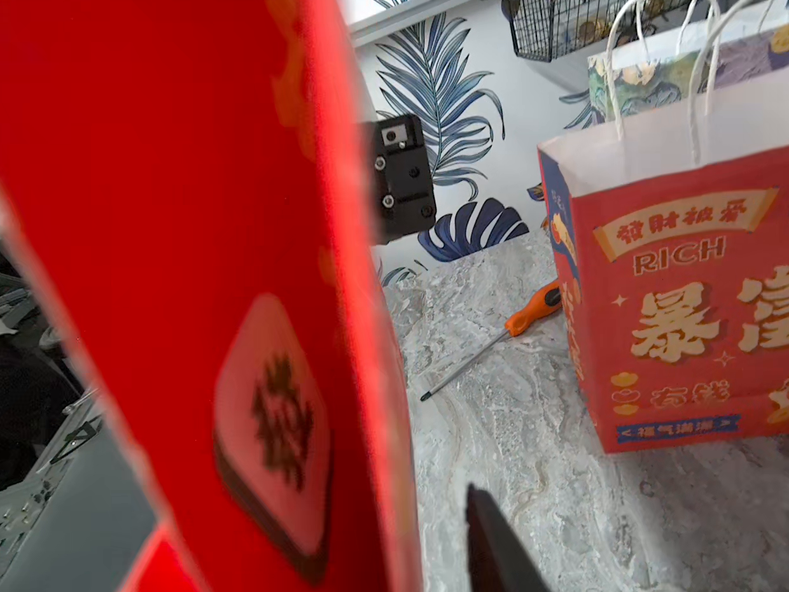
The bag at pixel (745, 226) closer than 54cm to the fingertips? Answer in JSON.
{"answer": true}
